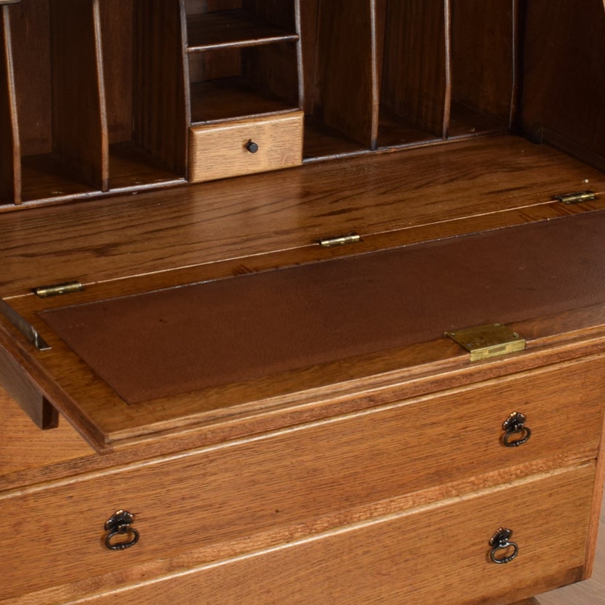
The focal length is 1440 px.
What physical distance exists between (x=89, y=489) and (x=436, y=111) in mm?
826

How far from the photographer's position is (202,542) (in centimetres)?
193

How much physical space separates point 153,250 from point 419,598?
0.72 meters

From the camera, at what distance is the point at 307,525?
6.56 feet

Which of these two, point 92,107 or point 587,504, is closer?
point 92,107

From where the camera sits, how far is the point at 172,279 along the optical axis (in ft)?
5.89

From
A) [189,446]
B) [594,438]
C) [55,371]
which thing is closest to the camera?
[55,371]

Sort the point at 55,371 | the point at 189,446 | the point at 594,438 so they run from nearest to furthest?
the point at 55,371, the point at 189,446, the point at 594,438

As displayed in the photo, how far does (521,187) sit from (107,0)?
0.66 metres

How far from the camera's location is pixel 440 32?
7.11 ft

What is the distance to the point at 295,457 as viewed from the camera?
1.93 meters

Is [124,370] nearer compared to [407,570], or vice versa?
[124,370]

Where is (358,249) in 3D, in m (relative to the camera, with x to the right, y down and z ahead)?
(0.07, -0.07, 1.91)

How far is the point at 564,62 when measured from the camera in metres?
2.20

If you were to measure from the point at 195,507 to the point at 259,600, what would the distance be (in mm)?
215

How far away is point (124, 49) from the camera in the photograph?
6.85 ft

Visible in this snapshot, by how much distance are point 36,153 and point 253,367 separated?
646mm

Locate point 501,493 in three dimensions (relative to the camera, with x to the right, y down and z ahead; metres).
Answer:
(0.30, 0.29, 2.17)

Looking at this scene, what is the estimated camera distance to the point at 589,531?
2.33 m

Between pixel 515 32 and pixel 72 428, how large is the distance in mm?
968

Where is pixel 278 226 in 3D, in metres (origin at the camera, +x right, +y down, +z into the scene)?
(-0.03, -0.10, 1.95)

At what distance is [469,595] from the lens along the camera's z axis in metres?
2.25
